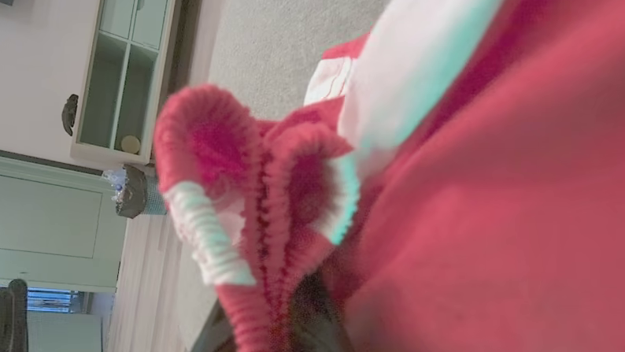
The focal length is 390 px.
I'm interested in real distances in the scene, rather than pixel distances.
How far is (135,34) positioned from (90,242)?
147.2 cm

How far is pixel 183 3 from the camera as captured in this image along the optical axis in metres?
2.351

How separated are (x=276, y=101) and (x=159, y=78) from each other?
1.980 m

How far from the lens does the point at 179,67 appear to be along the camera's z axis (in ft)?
7.529

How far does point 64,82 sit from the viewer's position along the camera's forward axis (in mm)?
2116

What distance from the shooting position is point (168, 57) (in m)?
2.064

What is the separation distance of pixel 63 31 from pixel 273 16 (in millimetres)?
2396

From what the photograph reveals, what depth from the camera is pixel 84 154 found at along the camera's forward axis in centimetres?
184.8

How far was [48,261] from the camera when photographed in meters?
2.503

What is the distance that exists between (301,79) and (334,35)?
0.105 ft

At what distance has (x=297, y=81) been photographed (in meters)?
0.231

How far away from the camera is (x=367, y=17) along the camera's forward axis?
0.602ft

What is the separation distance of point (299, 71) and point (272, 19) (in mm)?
78

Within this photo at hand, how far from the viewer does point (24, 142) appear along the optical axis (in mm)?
2045

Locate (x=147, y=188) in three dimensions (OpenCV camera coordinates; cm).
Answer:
(-85.0, 5.9, 193.7)

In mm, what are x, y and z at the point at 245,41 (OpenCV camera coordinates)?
(-56, -110, 334)

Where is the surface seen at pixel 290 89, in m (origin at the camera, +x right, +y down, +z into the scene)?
(-0.013, -0.050, 0.237)
